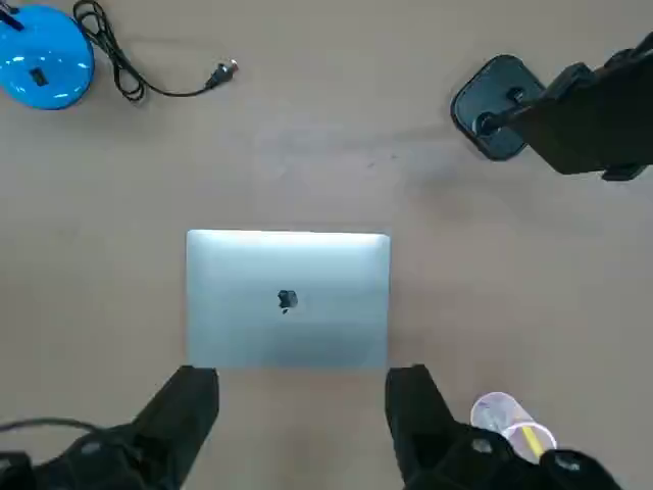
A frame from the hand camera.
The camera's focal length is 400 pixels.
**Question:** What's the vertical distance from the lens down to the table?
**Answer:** 59.7 cm

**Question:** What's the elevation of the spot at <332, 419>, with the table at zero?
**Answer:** 0.0 cm

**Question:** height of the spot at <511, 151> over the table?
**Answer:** 1.7 cm

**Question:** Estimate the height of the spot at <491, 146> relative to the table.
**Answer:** 1.5 cm

